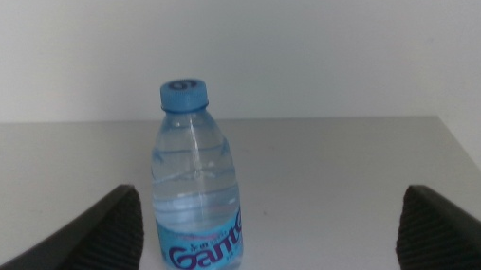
What is the distance between the camera and the blue cap at pixel column 184, row 93?
~301 mm.
How far sideways must you move the gripper to be aligned with the blue cap at pixel column 184, row 93?
Left 52 mm.
